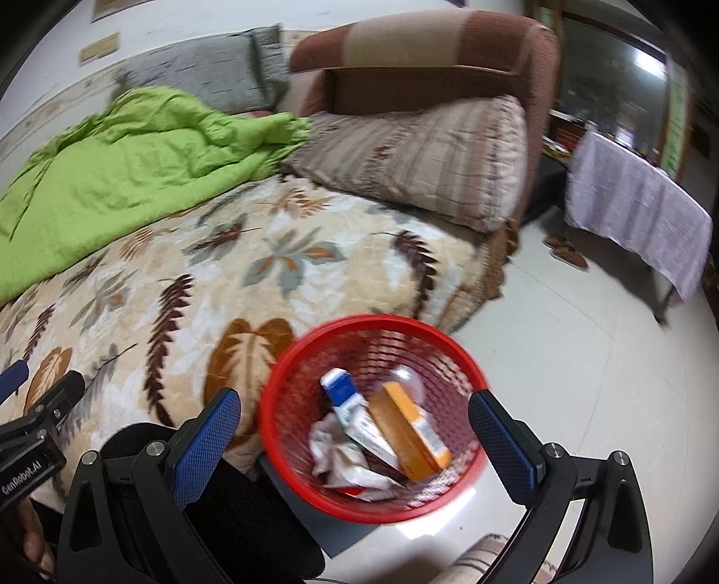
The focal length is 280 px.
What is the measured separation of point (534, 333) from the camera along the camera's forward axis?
854mm

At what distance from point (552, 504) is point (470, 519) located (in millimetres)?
672

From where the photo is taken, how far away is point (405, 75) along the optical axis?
0.533 metres

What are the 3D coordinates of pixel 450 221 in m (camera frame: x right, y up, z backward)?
(0.173, 0.160, -0.457)

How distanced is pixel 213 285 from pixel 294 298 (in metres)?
0.122

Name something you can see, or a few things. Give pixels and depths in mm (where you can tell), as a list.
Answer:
- blue-and-white box (351, 404): 315 mm
- orange box (411, 431): 243 mm
- striped brown pillow (427, 153): 453 mm
- brown headboard (427, 50)
- red mesh basket (288, 378)
- cloth-covered table (638, 202)

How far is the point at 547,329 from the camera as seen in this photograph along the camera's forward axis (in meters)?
0.864

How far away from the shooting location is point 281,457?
0.620 feet

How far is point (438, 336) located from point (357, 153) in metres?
0.489

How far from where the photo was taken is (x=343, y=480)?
0.230 meters

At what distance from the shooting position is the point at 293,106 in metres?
0.787

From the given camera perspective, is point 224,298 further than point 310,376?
Yes

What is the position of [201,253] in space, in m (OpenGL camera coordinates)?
(-0.262, 0.099, -0.414)

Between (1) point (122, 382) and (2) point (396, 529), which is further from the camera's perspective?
(2) point (396, 529)

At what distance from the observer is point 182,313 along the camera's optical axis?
0.303 meters

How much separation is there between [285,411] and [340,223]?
1.079 ft

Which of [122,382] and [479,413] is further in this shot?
[122,382]

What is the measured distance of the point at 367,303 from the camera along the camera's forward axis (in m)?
0.342
